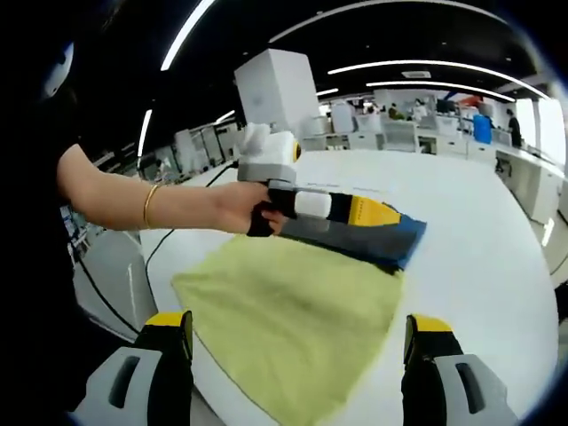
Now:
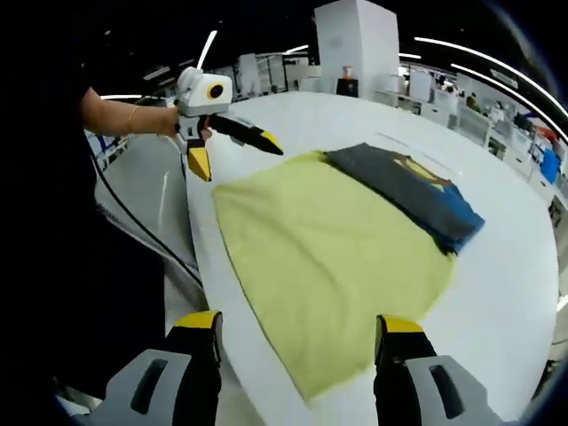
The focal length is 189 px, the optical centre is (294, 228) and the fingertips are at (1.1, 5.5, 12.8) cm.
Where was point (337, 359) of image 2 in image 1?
[314, 397]
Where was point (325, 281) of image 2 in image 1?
[286, 336]
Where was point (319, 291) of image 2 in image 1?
[282, 347]
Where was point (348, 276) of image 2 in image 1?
[303, 327]
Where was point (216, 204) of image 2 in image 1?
[178, 293]
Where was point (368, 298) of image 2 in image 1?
[327, 340]
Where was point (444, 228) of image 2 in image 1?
[385, 251]
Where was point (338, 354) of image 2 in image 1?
[314, 393]
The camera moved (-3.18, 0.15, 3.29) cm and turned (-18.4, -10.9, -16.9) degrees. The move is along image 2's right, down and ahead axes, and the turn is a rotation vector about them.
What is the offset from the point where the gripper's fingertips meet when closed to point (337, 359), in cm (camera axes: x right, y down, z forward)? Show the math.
In image 1: (314, 397)
Lens distortion: too large to triangulate
Depth ≈ 13.4 cm
Right of the camera ≈ 3.8 cm
Down from the camera ≈ 11.5 cm
From the fingertips = (right, down, depth) − fingertips = (3.8, 11.5, 13.4) − (1.1, 5.5, 12.8) = (2.7, 6.0, 0.6) cm
If I closed now, would that point be between the fingertips? no
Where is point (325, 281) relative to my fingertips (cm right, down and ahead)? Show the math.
In image 1: (286, 336)
Lens distortion: too large to triangulate
Depth ≈ 19.0 cm
Right of the camera ≈ 3.2 cm
Down from the camera ≈ 5.6 cm
From the fingertips = (right, down, depth) − fingertips = (3.2, 5.6, 19.0) − (1.1, 5.5, 12.8) = (2.1, 0.1, 6.2) cm
If I closed now, would that point be between the fingertips? no
